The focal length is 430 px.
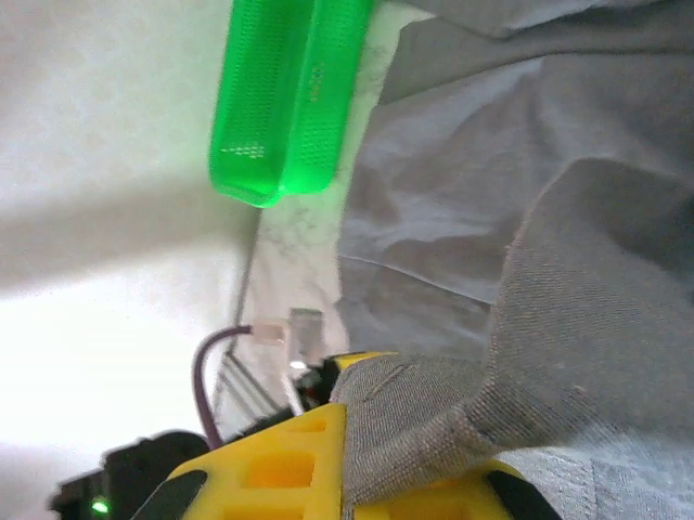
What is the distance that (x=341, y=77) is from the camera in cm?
54.3

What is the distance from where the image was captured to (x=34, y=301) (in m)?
0.612

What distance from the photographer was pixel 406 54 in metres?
0.497

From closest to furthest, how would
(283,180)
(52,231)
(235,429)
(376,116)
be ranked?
(376,116), (283,180), (52,231), (235,429)

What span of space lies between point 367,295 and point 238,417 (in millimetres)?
412

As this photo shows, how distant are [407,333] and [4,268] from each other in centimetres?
55.2

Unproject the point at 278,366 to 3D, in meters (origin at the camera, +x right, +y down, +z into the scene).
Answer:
(-0.108, 0.163, 0.673)

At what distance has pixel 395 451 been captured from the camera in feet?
0.208

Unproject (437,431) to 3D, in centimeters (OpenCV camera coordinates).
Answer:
(1.3, 2.5, 6.3)

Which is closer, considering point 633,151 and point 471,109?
point 633,151

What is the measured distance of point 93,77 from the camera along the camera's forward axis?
58.3 cm

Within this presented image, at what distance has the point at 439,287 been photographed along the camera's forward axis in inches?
17.09

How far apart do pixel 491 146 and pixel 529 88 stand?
58 millimetres

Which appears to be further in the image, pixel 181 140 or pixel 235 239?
pixel 235 239

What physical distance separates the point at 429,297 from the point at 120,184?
49.6 cm

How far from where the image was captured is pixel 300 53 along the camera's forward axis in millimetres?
671

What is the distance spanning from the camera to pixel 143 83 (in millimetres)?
622

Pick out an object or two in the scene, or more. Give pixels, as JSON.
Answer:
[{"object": "cloth", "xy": [564, 325]}]
